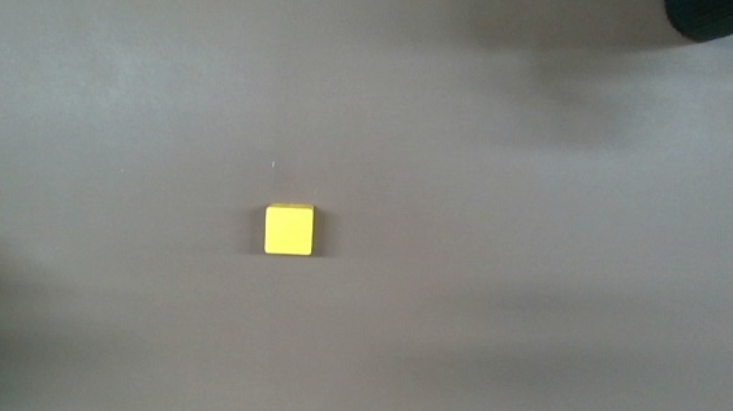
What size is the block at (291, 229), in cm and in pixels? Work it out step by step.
Physical size ≈ 5.5 cm
Endpoints: (263, 228), (315, 231)
Size in pixels = sqrt((315 - 263)^2 + (231 - 228)^2) = 52 px
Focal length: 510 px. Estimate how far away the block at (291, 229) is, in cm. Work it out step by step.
Depth = focal length * physical size / size in pixels = 510 * 5.5 / 52 = 53.9 cm
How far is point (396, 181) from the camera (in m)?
0.568
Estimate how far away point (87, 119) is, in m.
0.562
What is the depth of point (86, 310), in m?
0.610
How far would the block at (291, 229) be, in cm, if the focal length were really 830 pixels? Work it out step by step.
Depth = focal length * physical size / size in pixels = 830 * 5.5 / 52 = 87.8 cm
